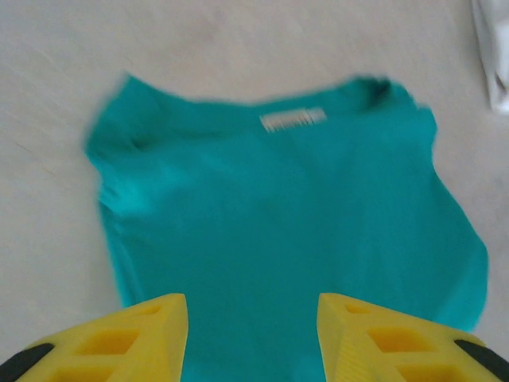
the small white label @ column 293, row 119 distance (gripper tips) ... 0.155 meters.
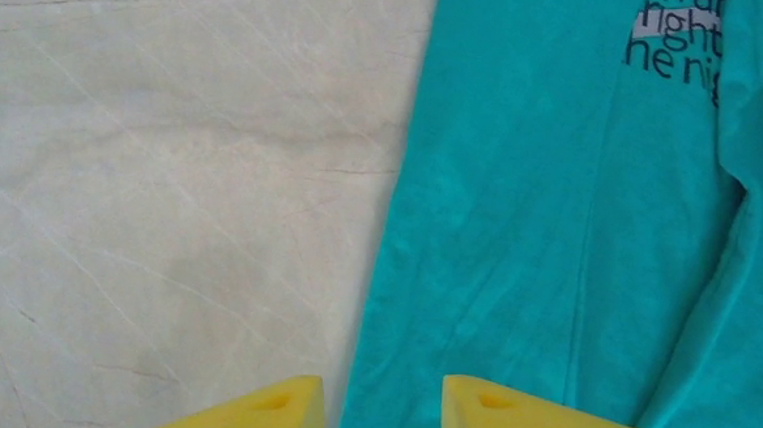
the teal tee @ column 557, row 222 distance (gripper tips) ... 0.134 meters.
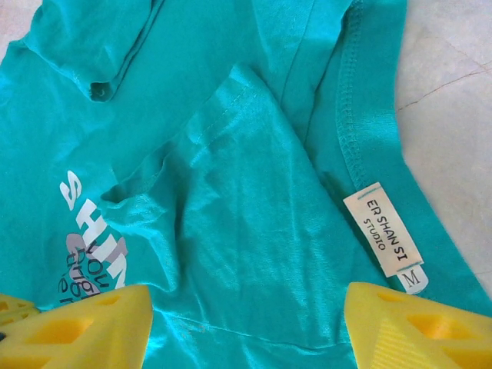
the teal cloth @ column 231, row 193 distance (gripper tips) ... 0.079 meters.
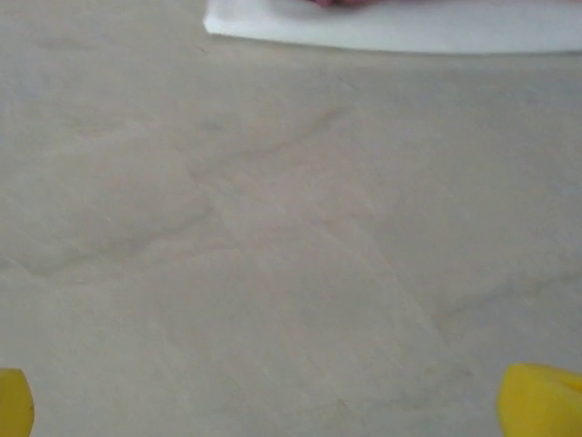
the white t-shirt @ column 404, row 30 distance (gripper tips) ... 0.251 meters.
